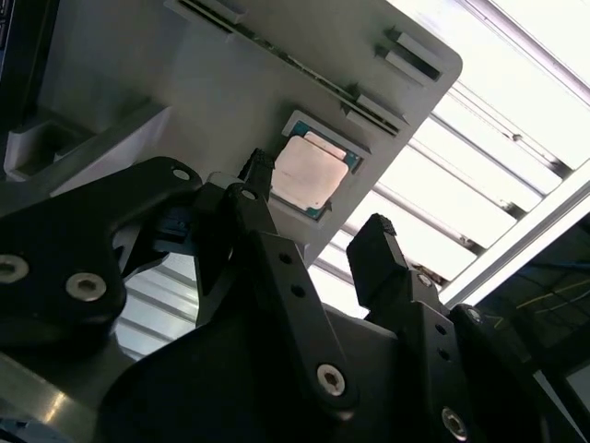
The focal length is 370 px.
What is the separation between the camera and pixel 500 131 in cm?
23.8

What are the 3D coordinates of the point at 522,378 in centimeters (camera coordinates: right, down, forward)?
(5.9, 4.1, 9.3)

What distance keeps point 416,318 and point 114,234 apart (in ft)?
0.25

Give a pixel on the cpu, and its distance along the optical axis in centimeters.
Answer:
(312,173), 23.4 centimeters

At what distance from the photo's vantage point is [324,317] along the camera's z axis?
78mm

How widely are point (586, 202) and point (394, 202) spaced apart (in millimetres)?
137

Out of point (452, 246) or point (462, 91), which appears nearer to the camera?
point (462, 91)

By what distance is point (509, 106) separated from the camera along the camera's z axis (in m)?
0.23

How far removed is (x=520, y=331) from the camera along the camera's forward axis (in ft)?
4.36

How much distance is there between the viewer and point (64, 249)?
69 millimetres

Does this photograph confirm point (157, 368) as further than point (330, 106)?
No

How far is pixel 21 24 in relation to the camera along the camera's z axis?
0.20m

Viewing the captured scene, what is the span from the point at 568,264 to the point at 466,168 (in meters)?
1.23

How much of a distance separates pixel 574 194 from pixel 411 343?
0.800 ft

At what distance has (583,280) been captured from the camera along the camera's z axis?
1.25m

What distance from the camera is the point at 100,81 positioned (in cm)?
22.4

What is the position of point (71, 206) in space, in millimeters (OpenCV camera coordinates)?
(-49, -3, 79)

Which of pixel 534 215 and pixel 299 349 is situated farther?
pixel 534 215
